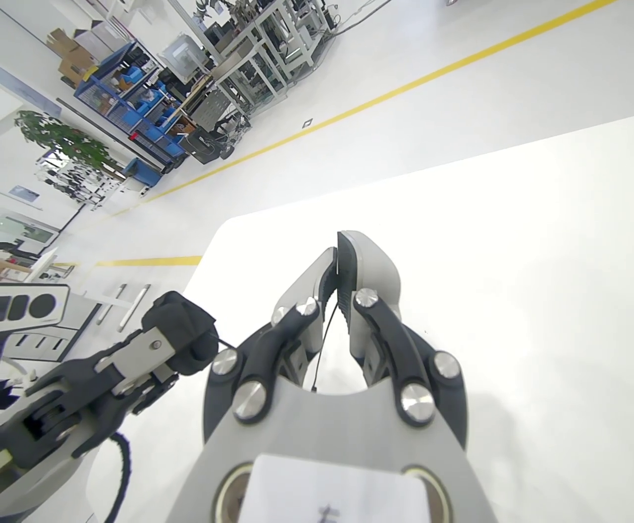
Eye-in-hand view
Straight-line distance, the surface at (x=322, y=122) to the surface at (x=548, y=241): 234 cm.
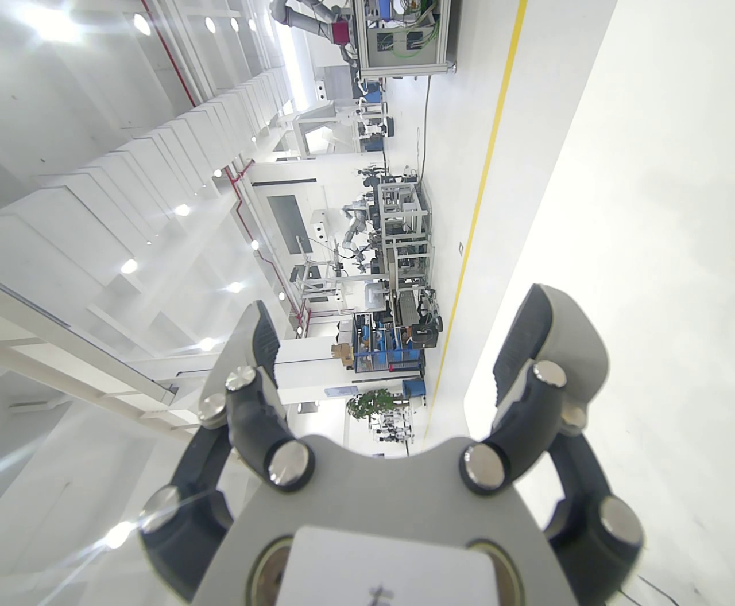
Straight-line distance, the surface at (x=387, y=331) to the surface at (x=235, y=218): 556 cm.
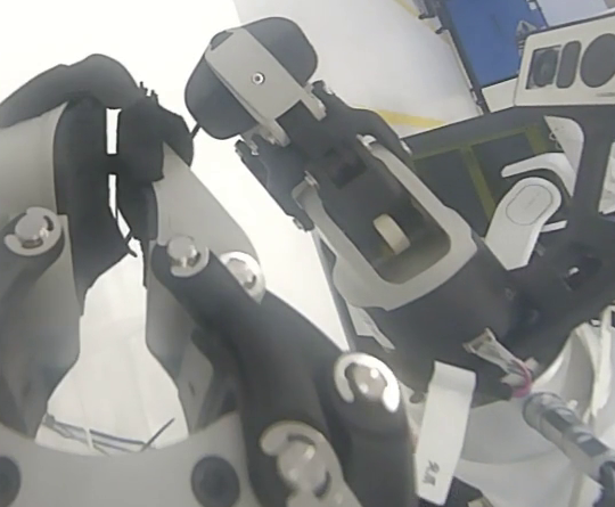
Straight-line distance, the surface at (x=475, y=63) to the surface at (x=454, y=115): 131 cm.
